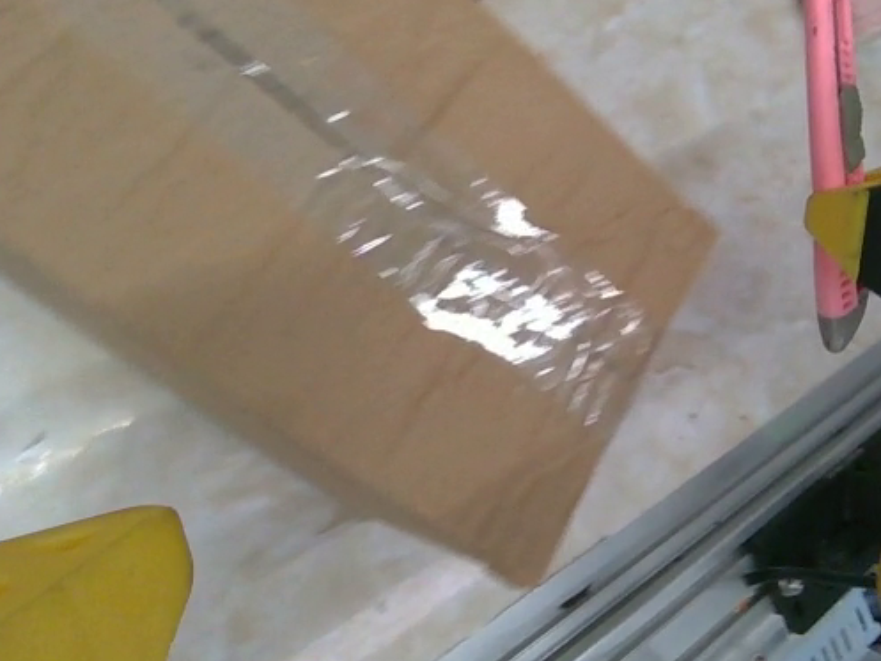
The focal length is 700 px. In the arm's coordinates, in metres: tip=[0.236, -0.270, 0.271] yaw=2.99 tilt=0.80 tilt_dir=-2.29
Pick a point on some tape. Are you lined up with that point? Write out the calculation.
Tape: at (507, 296)
Spot straight below the gripper: (352, 493)
Offset right in the picture: about 0.040 m
Offset up in the picture: about 0.054 m
Picture right, in the arm's axes = (cos(yaw), sin(yaw)) = (cos(2.99), sin(2.99)) = (-0.989, 0.151)
Picture up, in the arm's axes = (-sin(yaw), cos(yaw)) = (-0.151, -0.989)
Move = offset right * picture right + offset up * picture up = 0.040 * (-0.989, 0.151) + 0.054 * (-0.151, -0.989) = (-0.048, -0.047) m
Goal = tip + move = (0.236, -0.270) + (-0.048, -0.047) = (0.188, -0.317) m
Distance to move = sqrt((-0.048)^2 + (-0.047)^2) = 0.067 m
Lined up (within 0.02 m)? 0.067 >= 0.02, so no
